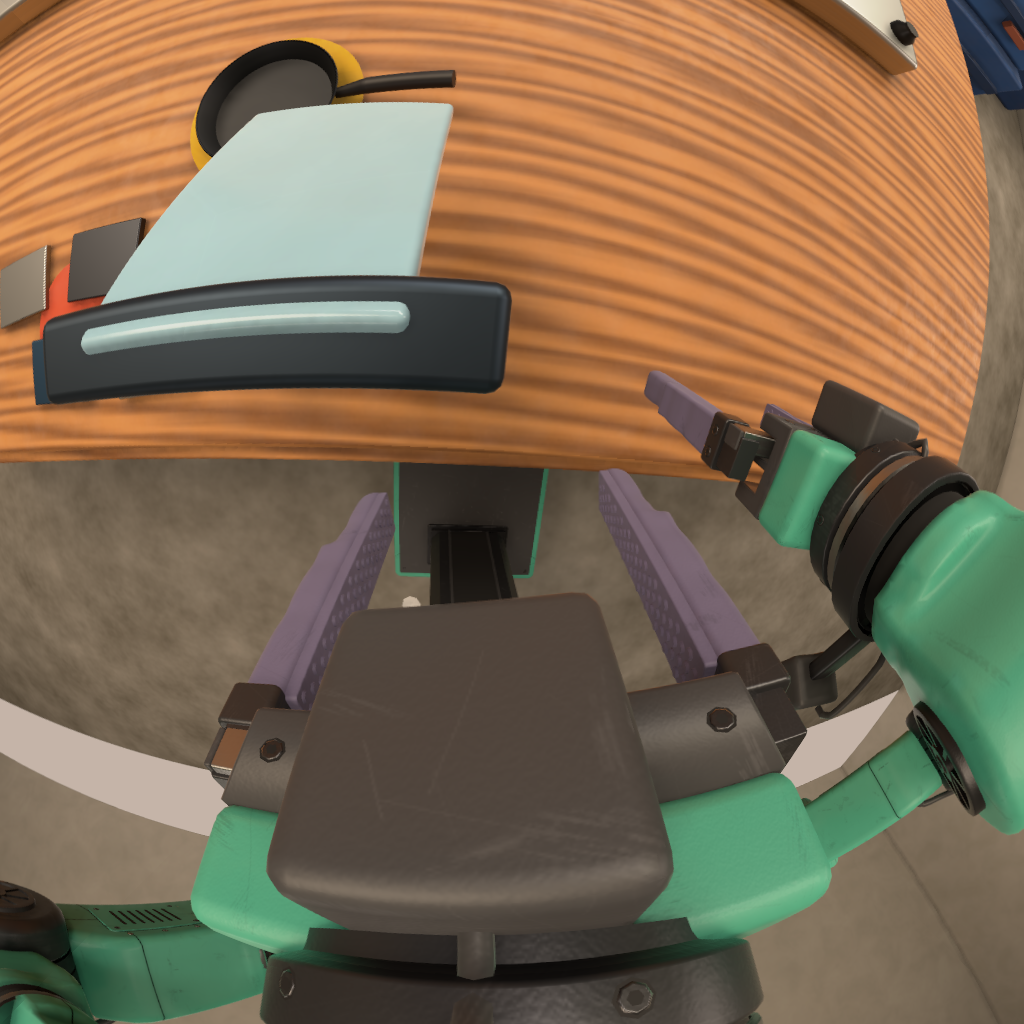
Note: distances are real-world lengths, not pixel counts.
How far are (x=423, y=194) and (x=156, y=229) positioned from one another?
16.3cm

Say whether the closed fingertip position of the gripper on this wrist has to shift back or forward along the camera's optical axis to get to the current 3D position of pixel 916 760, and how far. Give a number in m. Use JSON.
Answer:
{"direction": "forward", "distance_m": 0.028}

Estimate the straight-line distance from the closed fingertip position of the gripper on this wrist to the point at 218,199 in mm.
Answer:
245

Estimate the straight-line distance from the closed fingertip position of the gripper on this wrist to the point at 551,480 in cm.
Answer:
125.4

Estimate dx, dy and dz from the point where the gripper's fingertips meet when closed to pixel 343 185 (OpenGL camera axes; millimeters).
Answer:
(-87, 177, -17)

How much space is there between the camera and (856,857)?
7.341 ft

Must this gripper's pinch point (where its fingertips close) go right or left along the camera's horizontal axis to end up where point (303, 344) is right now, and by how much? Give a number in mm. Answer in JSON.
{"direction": "left", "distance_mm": 80}

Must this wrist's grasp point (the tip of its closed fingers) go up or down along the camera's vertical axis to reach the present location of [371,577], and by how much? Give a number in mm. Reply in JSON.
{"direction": "down", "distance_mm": 26}

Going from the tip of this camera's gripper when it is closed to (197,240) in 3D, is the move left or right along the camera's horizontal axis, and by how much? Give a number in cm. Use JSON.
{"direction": "left", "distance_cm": 15.8}

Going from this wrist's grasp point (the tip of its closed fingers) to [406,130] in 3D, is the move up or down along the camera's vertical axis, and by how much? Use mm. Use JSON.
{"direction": "up", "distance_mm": 262}

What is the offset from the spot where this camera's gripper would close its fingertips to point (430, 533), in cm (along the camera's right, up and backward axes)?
(-20.9, -6.1, -98.0)

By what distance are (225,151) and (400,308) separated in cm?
24.5

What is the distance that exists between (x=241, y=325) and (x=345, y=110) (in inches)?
10.03

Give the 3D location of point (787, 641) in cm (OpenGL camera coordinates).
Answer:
(150.0, -70.5, -199.7)

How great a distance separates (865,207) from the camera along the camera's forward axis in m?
0.435

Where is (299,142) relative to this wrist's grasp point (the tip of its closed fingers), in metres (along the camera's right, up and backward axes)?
(-0.140, 0.250, -0.033)

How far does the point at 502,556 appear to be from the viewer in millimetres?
1058

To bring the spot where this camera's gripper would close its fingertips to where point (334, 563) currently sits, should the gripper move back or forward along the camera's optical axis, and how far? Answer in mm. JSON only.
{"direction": "back", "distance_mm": 49}

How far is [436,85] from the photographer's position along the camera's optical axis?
297mm

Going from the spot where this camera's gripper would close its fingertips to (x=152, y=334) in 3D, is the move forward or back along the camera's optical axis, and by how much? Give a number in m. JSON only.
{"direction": "back", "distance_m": 0.030}
